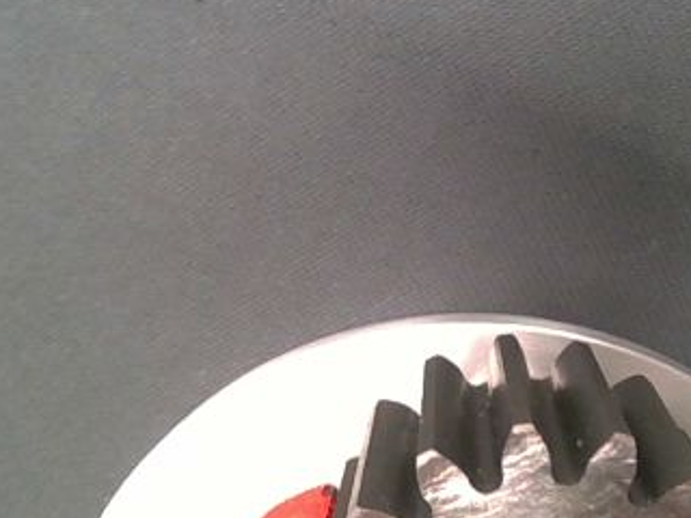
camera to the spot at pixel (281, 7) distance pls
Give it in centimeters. Somewhere near 12.2 centimeters.
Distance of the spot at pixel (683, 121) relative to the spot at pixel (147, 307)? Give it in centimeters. My estimate is 8.6 centimeters.
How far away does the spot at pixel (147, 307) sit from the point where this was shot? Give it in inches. It's roughly 5.2 inches from the lens.
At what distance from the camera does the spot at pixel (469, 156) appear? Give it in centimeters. Around 12.2 centimeters.
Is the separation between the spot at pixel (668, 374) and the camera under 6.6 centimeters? No.
